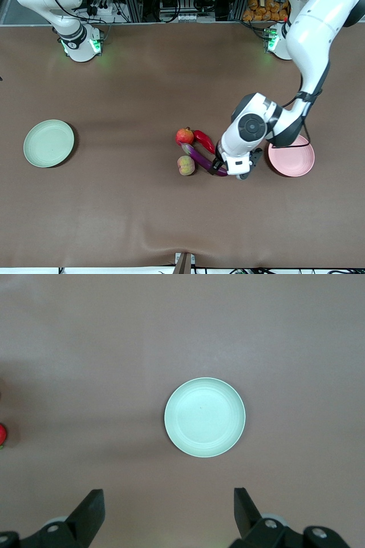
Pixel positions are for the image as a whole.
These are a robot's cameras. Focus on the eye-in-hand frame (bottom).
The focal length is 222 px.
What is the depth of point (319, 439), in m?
0.637
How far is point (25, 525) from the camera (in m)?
0.677
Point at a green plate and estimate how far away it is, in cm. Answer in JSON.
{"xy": [205, 417], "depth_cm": 62.6}
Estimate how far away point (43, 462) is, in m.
0.650
